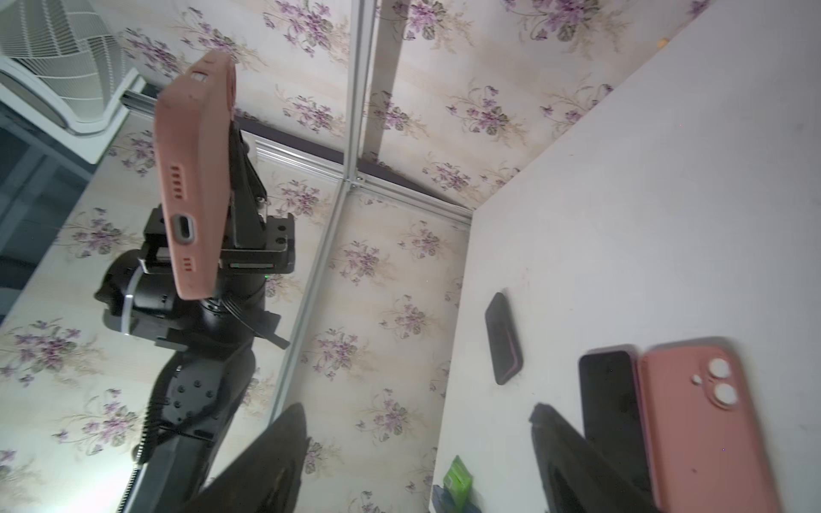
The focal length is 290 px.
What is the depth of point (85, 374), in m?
0.587
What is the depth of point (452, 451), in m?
0.613
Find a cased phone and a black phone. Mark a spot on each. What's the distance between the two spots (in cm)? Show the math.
Cased phone: pixel (192, 157), depth: about 8.6 cm
Black phone: pixel (506, 351), depth: about 49.5 cm
Difference across the image: about 29.0 cm
Depth difference = 49.5 - 8.6 = 40.9 cm
Straight-line distance = sqrt(difference across the image^2 + depth difference^2) = sqrt(29.0^2 + 40.9^2) = 50.1 cm
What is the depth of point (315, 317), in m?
0.740
